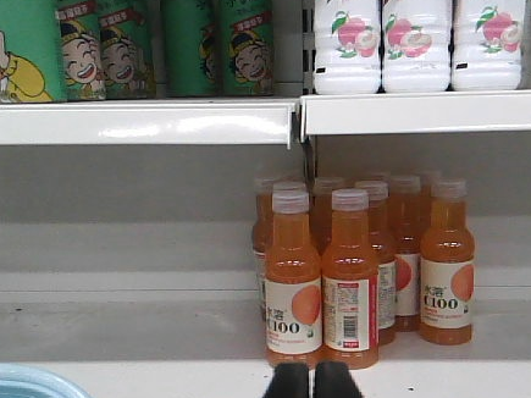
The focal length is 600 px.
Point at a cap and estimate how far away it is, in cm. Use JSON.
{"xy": [346, 200], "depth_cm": 64.2}
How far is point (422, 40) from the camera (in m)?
0.541
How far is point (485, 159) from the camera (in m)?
0.832
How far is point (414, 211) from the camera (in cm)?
74.1
